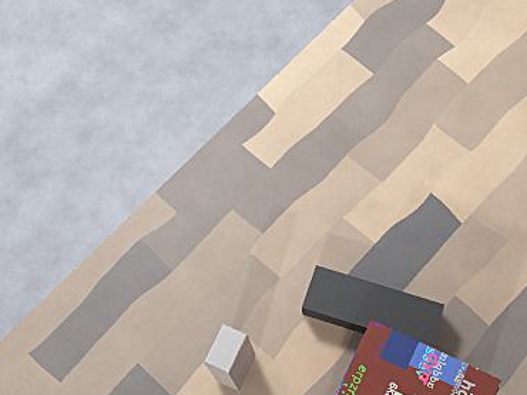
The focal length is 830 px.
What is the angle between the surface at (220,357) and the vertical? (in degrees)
90 deg
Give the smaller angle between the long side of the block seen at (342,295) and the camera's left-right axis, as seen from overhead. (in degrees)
19 deg
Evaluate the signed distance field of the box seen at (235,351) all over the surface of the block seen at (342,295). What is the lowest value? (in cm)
5.0 cm
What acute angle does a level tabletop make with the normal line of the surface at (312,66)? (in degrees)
90 deg
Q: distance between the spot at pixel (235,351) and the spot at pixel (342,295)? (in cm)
10.9 cm
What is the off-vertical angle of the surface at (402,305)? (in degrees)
90 deg
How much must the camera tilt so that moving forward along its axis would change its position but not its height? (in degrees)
67 deg
